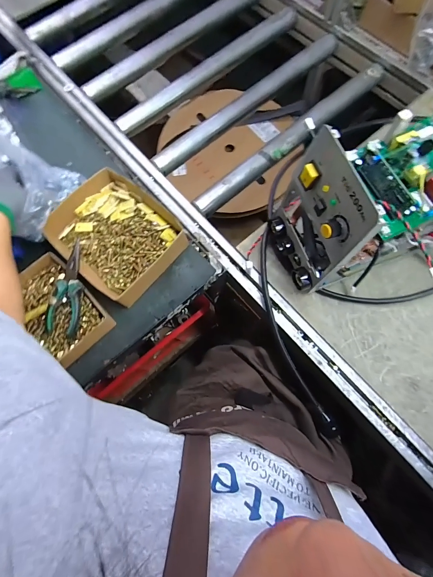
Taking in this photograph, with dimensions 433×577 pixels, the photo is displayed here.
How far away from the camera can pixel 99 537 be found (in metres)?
0.163

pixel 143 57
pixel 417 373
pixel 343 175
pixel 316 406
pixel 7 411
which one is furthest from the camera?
pixel 143 57

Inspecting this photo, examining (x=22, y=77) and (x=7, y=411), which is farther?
(x=22, y=77)

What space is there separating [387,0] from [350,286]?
676 millimetres

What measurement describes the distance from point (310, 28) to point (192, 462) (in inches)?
41.22

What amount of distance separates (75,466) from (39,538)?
0.043m

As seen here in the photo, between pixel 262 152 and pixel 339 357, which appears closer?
pixel 339 357

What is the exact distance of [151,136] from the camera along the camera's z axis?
34.69 inches

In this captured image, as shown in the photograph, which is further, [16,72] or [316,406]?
[16,72]

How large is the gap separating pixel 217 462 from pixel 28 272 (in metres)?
0.455

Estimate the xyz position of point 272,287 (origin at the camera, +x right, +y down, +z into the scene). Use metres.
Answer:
(0.104, -0.003, 0.515)

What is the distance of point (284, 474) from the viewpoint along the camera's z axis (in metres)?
0.291

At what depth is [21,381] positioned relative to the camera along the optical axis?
0.239m

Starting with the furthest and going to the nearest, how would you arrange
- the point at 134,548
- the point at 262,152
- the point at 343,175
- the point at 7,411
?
the point at 262,152 > the point at 343,175 > the point at 7,411 > the point at 134,548

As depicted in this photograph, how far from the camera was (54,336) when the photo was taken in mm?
461

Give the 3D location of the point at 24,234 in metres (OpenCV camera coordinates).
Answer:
(-0.328, -0.093, 0.474)

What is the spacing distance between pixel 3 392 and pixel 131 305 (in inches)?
10.65

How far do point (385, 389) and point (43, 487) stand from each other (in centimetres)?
47.9

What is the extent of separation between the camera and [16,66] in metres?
0.668

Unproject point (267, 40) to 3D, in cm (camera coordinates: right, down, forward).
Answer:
(14.5, -69.9, 78.0)

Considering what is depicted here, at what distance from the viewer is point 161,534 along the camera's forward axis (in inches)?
7.32

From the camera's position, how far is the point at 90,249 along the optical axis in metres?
0.508

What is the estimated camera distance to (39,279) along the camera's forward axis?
49.5 centimetres
